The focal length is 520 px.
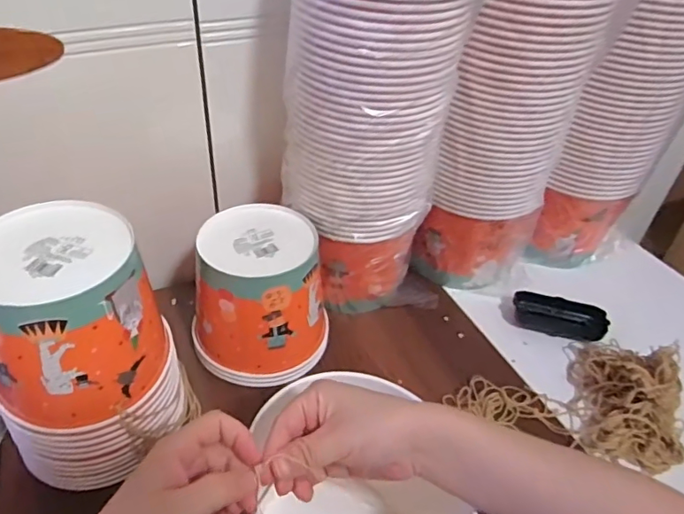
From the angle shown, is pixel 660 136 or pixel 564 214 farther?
pixel 564 214

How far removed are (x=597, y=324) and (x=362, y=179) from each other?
37.4cm

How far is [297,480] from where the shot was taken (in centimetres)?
32.4

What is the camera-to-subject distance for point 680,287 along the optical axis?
0.79 metres

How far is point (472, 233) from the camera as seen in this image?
0.67m

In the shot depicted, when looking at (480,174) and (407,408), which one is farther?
(480,174)

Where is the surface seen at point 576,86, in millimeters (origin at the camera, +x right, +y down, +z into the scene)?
(243, -177, 557)

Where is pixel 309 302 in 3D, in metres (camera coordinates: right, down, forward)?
(-0.036, 0.049, 0.560)

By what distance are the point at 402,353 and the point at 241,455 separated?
14.35 inches

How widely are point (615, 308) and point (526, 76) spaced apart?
46.8 centimetres

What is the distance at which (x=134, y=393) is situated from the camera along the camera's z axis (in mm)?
439

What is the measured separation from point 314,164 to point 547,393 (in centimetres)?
37.2

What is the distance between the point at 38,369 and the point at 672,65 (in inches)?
27.26

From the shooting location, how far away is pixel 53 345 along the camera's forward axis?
1.217 ft

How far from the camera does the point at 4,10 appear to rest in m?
0.76

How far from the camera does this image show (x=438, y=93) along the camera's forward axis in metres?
0.50

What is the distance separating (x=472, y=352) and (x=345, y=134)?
1.077ft

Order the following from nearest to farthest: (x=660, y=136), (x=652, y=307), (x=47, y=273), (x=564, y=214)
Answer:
(x=47, y=273) → (x=660, y=136) → (x=564, y=214) → (x=652, y=307)

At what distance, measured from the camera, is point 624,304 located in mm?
832

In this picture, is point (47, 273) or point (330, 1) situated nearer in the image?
point (47, 273)

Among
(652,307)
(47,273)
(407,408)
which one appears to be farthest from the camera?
(652,307)

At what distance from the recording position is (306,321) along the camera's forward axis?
1.850ft

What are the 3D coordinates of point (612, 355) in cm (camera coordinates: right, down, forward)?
(30.6, 11.2, 61.4)
